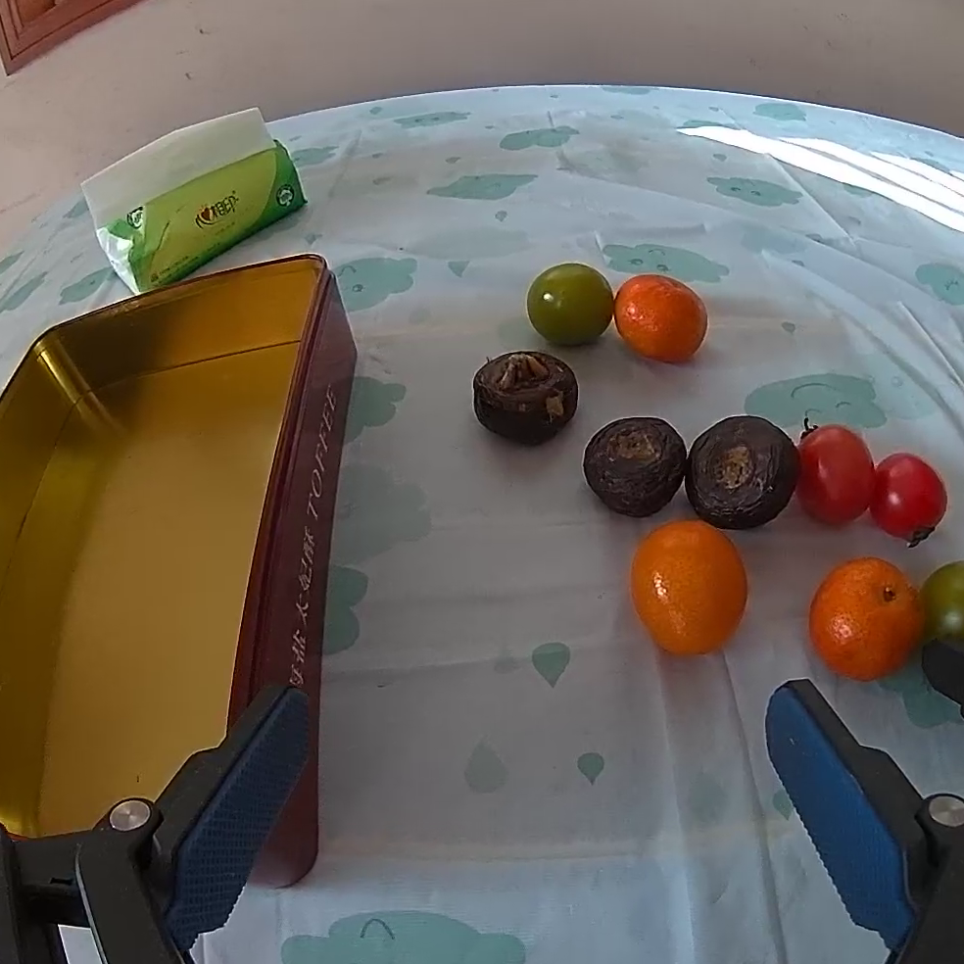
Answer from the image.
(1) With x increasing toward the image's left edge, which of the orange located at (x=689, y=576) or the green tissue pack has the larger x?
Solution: the green tissue pack
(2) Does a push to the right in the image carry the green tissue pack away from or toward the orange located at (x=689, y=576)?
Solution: toward
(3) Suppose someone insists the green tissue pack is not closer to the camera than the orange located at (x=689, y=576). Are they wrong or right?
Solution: right
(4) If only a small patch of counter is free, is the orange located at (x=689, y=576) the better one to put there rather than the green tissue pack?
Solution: yes
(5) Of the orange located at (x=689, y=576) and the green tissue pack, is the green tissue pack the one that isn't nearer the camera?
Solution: yes
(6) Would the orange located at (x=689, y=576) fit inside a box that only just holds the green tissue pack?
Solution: yes
